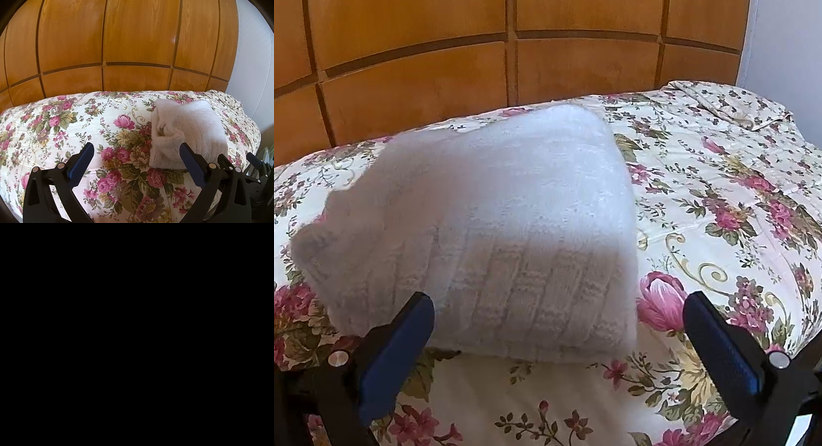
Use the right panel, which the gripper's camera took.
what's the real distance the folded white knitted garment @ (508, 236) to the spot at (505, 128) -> 13.6 cm.
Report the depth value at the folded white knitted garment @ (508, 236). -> 18.1 cm.
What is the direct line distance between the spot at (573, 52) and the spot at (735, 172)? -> 41.9 cm.
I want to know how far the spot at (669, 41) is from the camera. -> 65.8 cm.
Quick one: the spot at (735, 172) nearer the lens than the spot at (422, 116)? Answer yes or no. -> Yes.
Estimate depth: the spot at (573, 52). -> 59.2 cm.
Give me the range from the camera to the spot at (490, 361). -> 19.6 cm.
